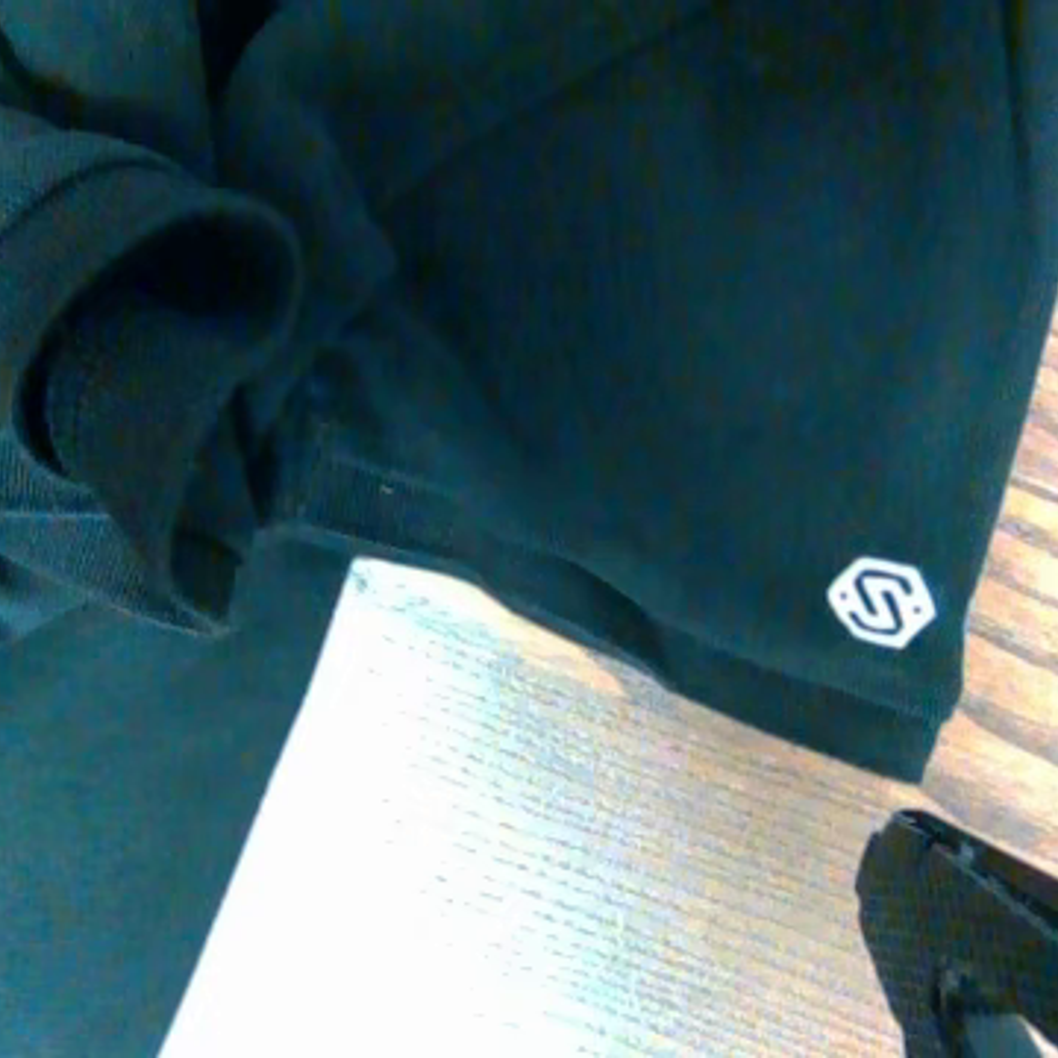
At a 0.046 m opening, is the logo too wide for the gripper fingers? No
To be at the logo, must the black garment near (133, 304) go farther from the camera or closer to it? Farther
relative to the logo, is the black garment near (133, 304) left or right in the picture? Left
To get the logo to the black garment near (133, 304), which way does it have to go in the frame: down or up? Up
